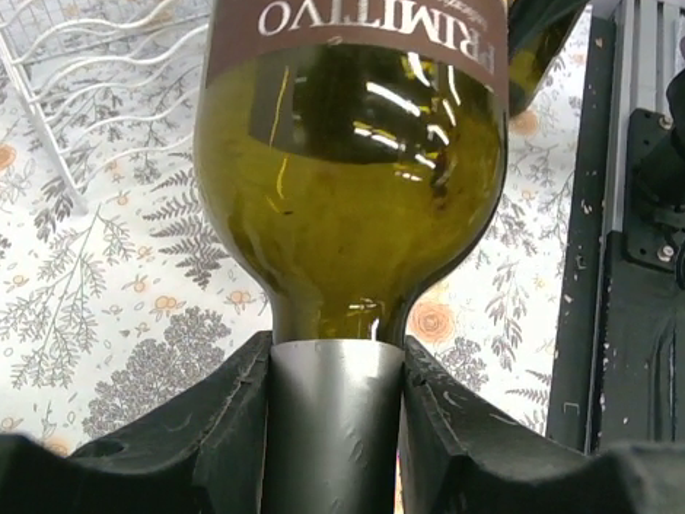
The distance from the camera to the surface at (334, 418) is 11.2 centimetres.
Looking at the surface at (674, 35) and the surface at (274, 227), what sits nearer the lens is the surface at (274, 227).
Measured from the camera, the surface at (526, 271) is 51.7 centimetres away.
From the viewpoint of this photo, the surface at (200, 18) is 62.5 centimetres away.
The surface at (267, 334) appears at a camera distance of 14.2 centimetres.
